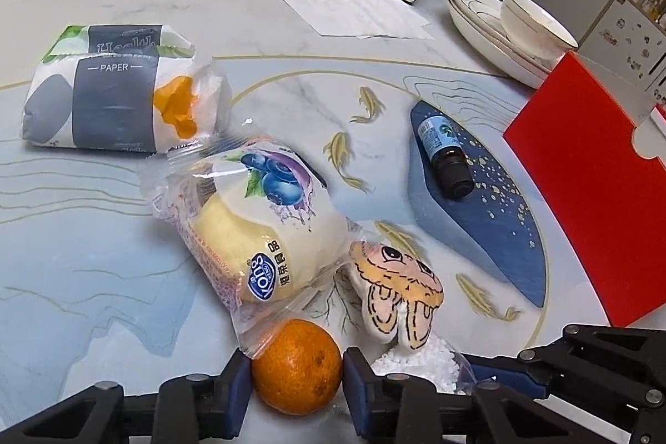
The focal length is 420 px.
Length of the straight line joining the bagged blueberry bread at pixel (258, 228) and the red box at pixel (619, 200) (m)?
0.275
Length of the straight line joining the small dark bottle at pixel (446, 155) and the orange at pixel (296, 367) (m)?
0.189
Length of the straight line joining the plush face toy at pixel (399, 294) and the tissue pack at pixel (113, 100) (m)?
0.166
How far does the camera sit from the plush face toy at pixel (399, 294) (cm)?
17.4
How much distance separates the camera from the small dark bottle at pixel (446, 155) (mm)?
259
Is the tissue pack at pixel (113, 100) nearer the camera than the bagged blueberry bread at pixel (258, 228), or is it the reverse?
bagged blueberry bread
